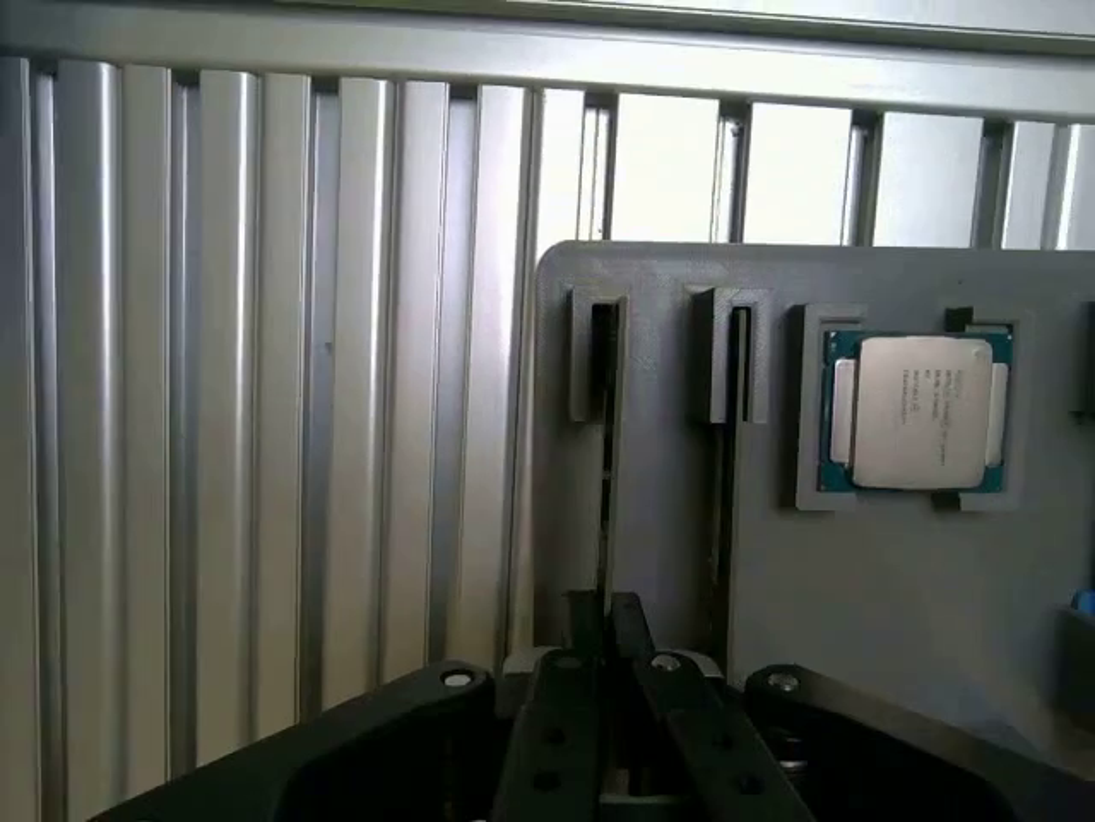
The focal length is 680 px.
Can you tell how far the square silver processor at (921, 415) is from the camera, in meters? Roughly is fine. 0.18
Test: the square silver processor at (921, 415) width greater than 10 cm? no
